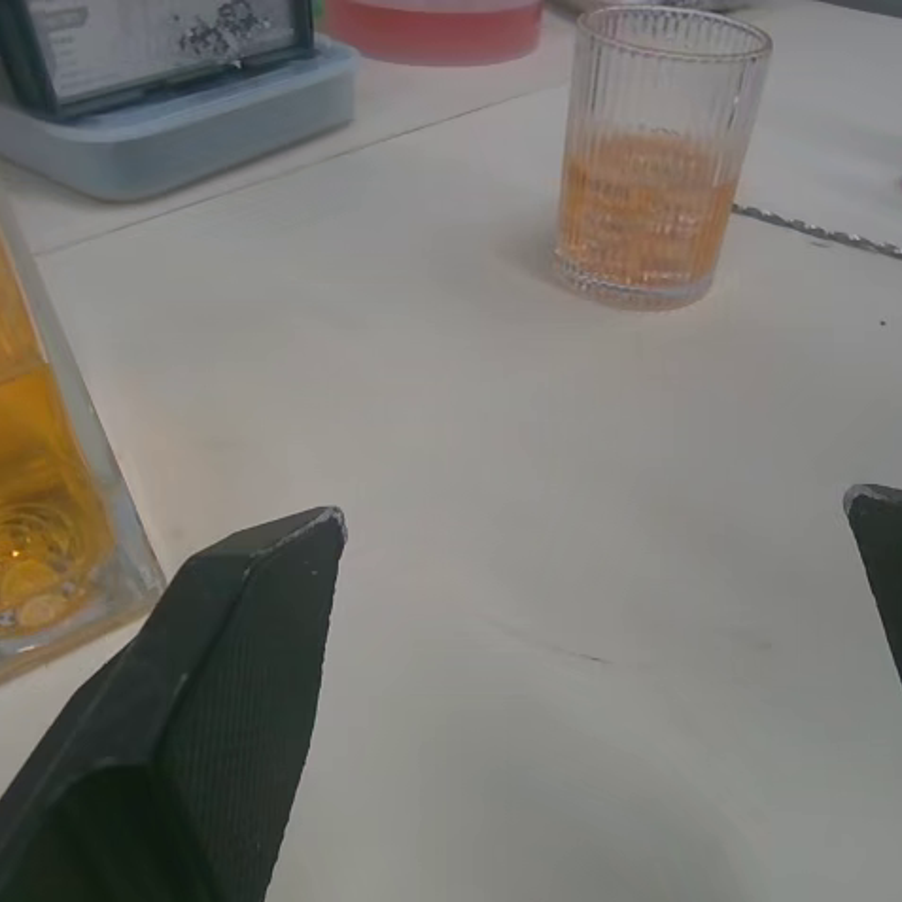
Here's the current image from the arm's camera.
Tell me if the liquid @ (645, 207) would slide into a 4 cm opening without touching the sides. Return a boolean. False
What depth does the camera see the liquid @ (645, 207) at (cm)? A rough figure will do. About 27 cm.
